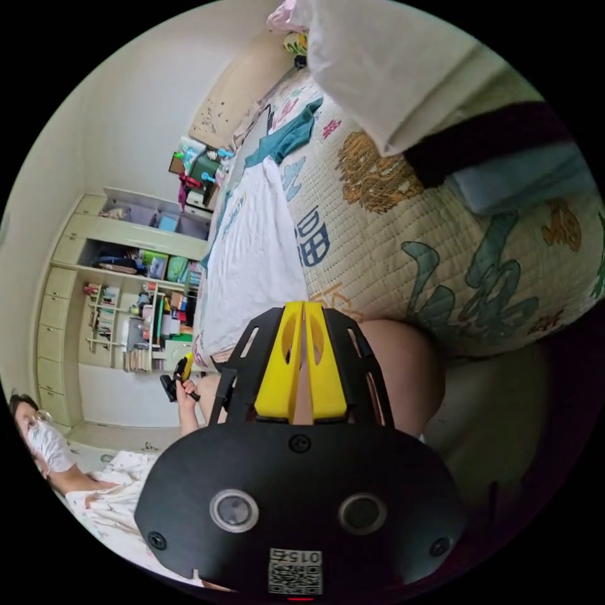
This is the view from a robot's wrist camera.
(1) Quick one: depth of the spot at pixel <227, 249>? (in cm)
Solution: 79.6
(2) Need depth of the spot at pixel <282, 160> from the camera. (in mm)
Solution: 533
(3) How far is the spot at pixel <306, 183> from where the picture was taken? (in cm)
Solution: 39.2
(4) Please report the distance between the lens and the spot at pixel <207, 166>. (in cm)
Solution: 228.7
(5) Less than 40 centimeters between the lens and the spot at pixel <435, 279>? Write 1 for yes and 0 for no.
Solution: 1
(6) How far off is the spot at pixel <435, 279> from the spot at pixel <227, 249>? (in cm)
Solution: 84.1
